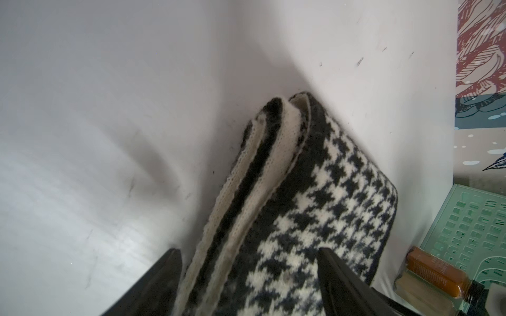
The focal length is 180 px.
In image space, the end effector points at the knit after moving up.
